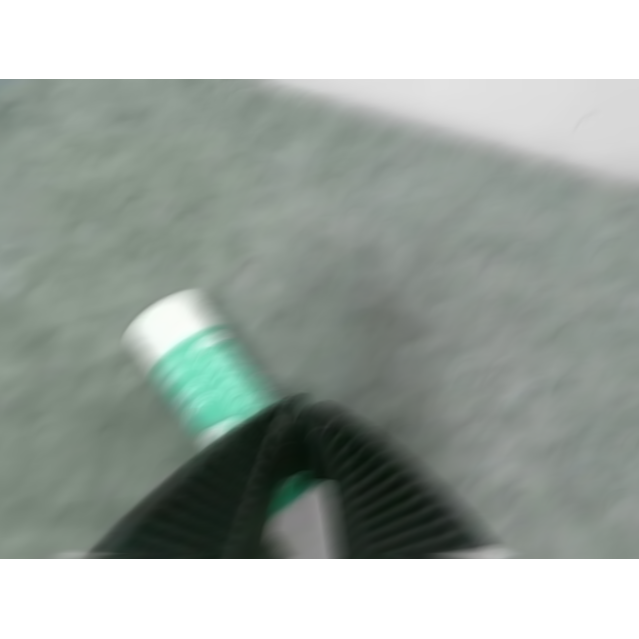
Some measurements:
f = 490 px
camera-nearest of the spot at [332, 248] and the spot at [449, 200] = spot at [332, 248]
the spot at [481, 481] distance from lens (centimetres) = 16.0
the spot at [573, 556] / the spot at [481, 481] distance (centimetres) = 3.8
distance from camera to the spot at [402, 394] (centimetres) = 16.4
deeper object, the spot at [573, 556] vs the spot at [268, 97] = spot at [268, 97]
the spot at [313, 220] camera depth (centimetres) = 18.5
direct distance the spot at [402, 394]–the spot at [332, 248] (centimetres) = 5.9
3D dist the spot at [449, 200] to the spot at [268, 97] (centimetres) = 8.7
